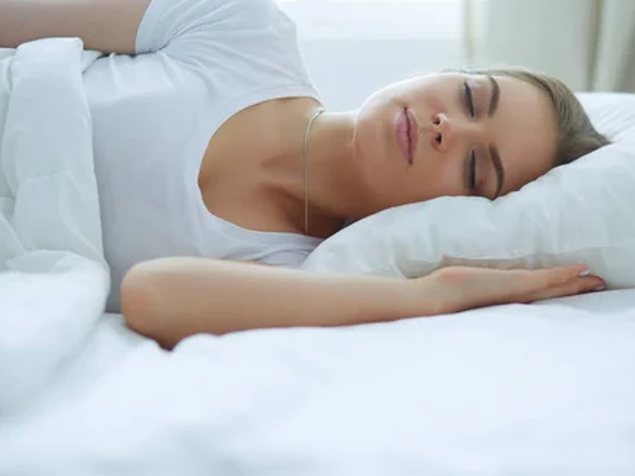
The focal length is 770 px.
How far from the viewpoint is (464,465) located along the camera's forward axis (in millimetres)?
495

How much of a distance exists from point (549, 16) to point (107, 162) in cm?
115

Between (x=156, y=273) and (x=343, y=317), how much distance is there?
21cm

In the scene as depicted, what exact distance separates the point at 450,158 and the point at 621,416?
60cm

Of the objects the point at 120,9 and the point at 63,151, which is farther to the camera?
the point at 120,9

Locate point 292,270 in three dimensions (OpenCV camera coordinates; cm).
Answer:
(-3, 4, 90)

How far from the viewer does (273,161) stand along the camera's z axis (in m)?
1.26

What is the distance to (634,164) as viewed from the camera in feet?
3.25

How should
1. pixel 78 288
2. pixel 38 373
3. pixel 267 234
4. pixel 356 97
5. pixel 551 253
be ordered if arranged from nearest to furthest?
pixel 38 373 < pixel 78 288 < pixel 551 253 < pixel 267 234 < pixel 356 97

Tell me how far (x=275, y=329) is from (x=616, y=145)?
0.60 m

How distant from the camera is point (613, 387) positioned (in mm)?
609

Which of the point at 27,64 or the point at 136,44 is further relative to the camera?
the point at 136,44

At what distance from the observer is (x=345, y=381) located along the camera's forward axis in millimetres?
640

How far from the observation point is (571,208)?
37.9 inches

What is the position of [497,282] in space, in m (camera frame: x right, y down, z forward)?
(0.22, 0.05, 0.92)

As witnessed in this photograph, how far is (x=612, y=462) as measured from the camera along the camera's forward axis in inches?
19.6

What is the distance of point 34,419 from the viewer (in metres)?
0.54

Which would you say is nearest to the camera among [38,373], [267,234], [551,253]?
[38,373]

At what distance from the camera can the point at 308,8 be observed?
7.01 ft

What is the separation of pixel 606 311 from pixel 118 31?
0.89m

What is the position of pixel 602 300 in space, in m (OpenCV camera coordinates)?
(0.34, 0.07, 0.92)

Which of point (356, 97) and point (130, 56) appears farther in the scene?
point (356, 97)

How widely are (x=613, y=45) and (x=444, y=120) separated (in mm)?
841
